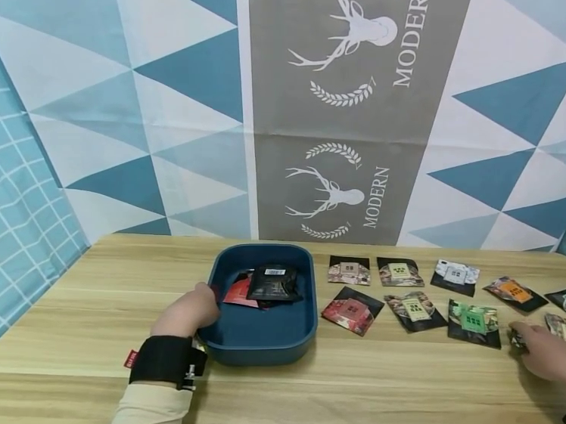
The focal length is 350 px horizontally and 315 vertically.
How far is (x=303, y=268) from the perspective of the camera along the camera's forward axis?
0.645 metres

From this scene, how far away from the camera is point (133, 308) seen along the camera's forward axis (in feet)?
1.900

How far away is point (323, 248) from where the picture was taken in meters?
0.741

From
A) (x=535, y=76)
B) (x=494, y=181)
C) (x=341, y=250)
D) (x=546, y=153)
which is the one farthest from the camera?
(x=341, y=250)

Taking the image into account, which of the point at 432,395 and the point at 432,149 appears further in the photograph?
the point at 432,149

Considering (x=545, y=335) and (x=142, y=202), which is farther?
(x=142, y=202)

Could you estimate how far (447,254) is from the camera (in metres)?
0.702

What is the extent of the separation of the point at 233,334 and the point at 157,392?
17.6 cm

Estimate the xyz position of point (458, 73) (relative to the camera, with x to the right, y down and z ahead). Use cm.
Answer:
(26.7, -23.3, 52.8)

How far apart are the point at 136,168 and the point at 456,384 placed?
0.655m

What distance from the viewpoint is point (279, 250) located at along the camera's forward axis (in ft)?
2.071

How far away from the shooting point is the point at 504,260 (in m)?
0.685

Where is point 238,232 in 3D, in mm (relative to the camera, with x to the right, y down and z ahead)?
(-93, 49, 756)

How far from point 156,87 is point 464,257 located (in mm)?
665

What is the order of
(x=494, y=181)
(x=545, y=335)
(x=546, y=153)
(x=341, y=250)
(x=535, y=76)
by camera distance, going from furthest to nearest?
(x=341, y=250) → (x=494, y=181) → (x=546, y=153) → (x=535, y=76) → (x=545, y=335)

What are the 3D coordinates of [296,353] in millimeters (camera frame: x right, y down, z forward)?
(19, 223, 483)

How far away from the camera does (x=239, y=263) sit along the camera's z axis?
62.8cm

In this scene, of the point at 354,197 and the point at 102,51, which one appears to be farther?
the point at 354,197

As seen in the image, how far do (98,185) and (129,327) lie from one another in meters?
0.312

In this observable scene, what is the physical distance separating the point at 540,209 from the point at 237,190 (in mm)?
592

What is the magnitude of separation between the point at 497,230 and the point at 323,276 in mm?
385

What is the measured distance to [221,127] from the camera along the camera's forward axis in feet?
2.041

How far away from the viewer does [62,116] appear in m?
0.627
